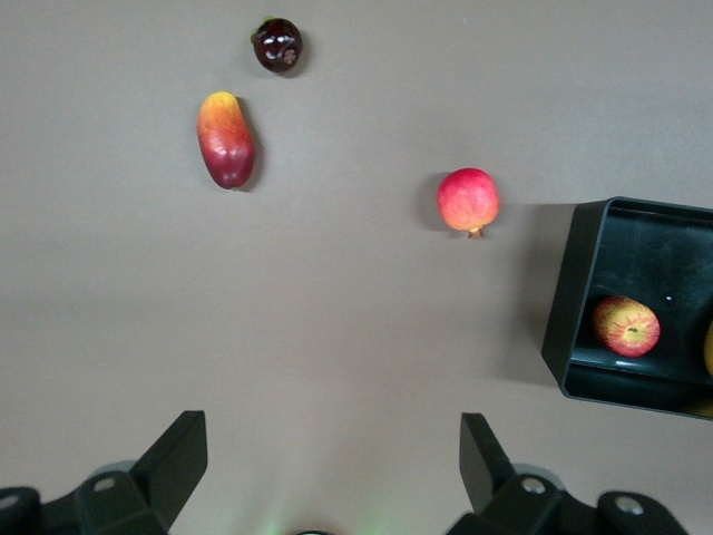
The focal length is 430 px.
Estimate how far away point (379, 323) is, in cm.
62.2
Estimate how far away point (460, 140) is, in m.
0.567
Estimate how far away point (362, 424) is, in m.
0.653
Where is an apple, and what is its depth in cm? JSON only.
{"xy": [624, 326], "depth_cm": 52.8}
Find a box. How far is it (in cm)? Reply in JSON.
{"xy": [568, 302], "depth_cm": 53.7}
